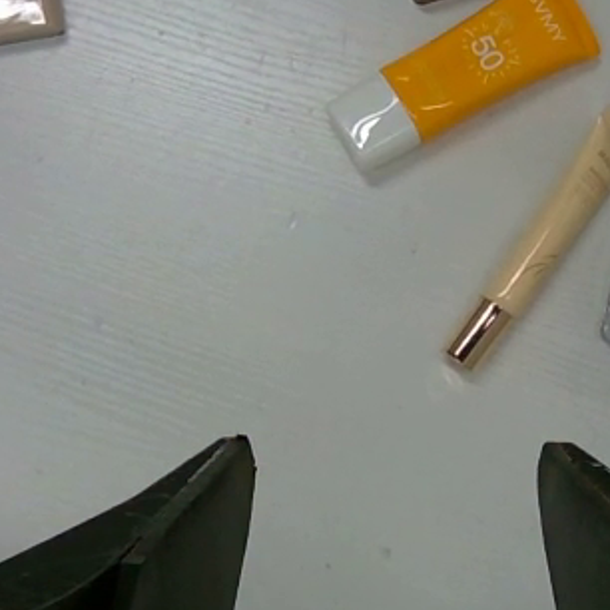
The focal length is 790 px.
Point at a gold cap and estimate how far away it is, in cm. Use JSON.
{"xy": [489, 319], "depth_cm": 32.4}
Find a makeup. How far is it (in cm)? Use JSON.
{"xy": [533, 32], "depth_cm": 32.4}
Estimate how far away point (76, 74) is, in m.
0.333
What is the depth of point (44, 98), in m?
0.332
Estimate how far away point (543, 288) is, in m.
0.337
